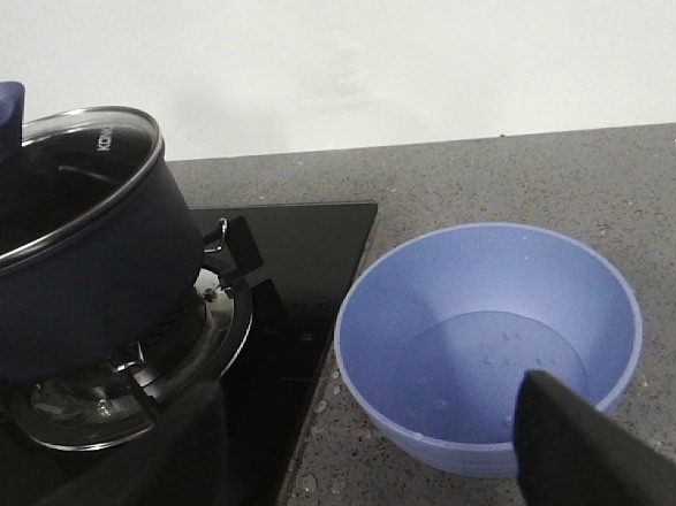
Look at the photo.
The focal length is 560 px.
Input: Before grasping the pot @ (81, 265), should you move the gripper right?
A: Yes
B: No
Output: B: No
Input: Distance the end effector must still advance to come level with the pot @ (81, 265)?
A: 57.1cm
B: 31.0cm
C: 9.2cm
D: 16.9cm
Output: D: 16.9cm
